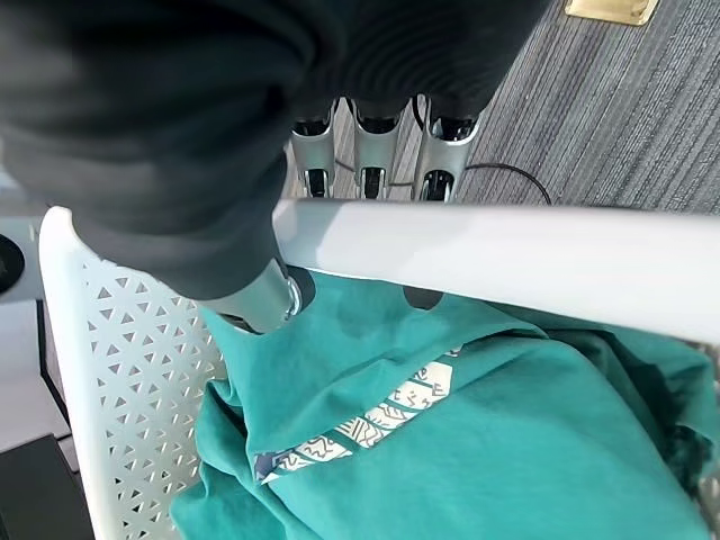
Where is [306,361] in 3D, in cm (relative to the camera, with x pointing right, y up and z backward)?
(-1.6, -3.2, -15.2)

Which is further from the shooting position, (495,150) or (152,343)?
(495,150)

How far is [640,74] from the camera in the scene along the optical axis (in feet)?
1.906

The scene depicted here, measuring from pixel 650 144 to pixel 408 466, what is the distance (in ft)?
2.483

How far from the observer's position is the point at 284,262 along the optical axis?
0.098 meters

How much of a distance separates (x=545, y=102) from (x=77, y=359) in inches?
31.94

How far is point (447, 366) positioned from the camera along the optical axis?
0.458ft

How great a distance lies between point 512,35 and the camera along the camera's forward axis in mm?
59

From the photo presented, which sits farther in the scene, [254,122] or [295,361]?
[295,361]

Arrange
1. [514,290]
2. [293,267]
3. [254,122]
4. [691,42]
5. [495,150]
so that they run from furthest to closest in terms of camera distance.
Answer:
[495,150]
[691,42]
[293,267]
[514,290]
[254,122]

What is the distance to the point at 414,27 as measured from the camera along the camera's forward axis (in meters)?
0.054

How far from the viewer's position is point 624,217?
0.209 ft

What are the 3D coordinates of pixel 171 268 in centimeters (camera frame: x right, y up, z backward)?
(-3.0, 0.3, -6.3)

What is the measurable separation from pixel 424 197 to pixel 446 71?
0.214 ft

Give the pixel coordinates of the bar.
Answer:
(506, 263)

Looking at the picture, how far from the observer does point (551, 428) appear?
0.433 feet

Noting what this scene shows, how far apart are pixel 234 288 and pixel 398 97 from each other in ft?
0.175

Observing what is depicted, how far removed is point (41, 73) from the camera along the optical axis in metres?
0.035
